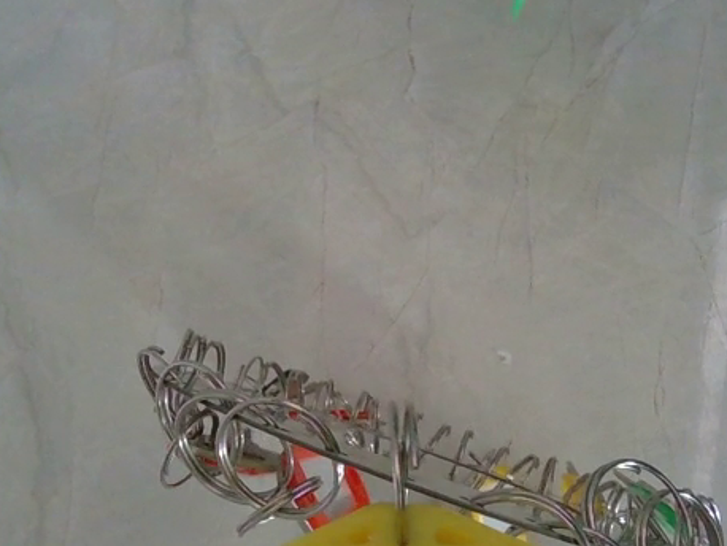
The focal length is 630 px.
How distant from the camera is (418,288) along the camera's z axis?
29.6 centimetres

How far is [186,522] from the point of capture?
282mm

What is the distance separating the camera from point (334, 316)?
0.977 ft

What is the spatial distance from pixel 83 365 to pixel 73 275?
0.05 meters

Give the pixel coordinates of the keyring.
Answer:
[297, 426]

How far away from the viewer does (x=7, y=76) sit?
35.7 cm

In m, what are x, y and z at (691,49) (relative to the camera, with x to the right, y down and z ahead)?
(0.166, -0.113, 0.309)

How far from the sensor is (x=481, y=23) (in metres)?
0.33

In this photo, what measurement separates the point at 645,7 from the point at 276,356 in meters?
0.26

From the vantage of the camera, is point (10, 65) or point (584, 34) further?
point (10, 65)

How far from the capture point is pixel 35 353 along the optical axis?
31.3 cm

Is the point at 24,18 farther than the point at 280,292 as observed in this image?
Yes

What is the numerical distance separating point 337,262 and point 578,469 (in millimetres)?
146

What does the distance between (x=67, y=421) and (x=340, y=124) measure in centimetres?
19.7

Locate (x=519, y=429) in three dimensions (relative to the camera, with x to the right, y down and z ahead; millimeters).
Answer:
(70, 70, 273)

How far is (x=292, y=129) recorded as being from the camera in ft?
1.07

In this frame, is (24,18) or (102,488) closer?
(102,488)

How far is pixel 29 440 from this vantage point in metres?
0.30
